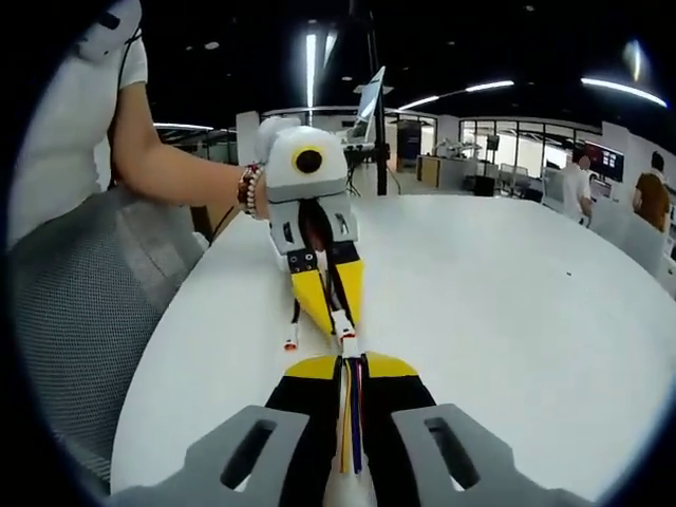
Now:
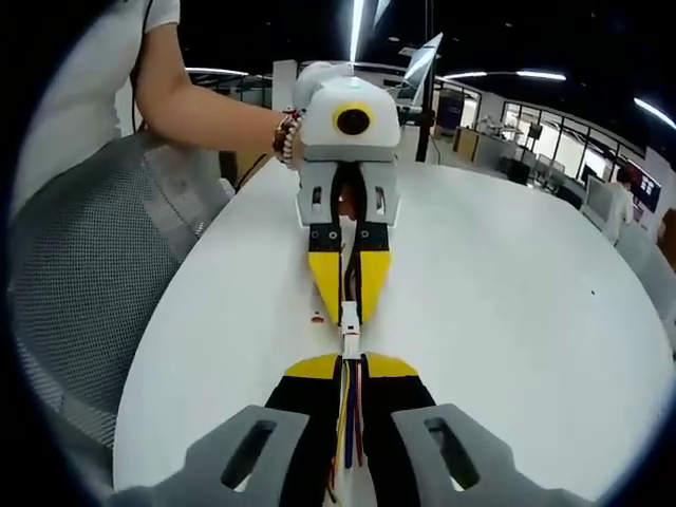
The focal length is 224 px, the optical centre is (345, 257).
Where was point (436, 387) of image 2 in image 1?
hidden
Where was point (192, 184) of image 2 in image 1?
[169, 238]
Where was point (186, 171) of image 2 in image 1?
[162, 225]
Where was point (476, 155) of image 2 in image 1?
[440, 180]
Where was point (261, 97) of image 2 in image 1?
[226, 151]
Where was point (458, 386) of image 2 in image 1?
[445, 386]
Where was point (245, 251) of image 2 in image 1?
[223, 296]
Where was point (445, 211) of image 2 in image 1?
[409, 234]
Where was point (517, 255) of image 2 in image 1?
[485, 258]
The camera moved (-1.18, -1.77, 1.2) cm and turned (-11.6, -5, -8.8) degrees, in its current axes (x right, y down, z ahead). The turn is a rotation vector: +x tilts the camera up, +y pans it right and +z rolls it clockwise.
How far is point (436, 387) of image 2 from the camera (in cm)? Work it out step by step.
In image 1: hidden, so can't triangulate
Depth by eye ≈ 12.8 cm
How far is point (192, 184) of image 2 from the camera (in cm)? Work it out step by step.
In image 1: (169, 238)
Lens distortion: too large to triangulate
Depth by eye ≈ 27.0 cm
